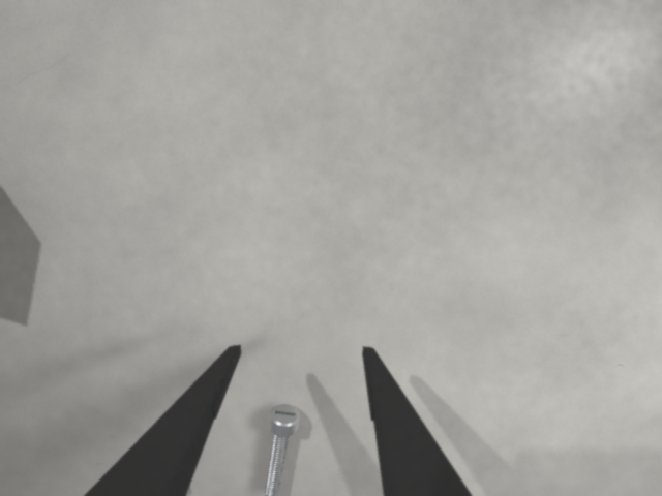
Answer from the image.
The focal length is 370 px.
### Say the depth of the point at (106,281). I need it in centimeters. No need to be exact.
17 cm.

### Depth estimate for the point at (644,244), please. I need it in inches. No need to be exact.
7 in.

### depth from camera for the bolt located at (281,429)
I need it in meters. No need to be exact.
0.18 m.

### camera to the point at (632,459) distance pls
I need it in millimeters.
212 mm.

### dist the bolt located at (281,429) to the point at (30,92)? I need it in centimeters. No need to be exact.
18 cm.

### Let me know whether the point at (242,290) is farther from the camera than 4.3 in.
Yes.

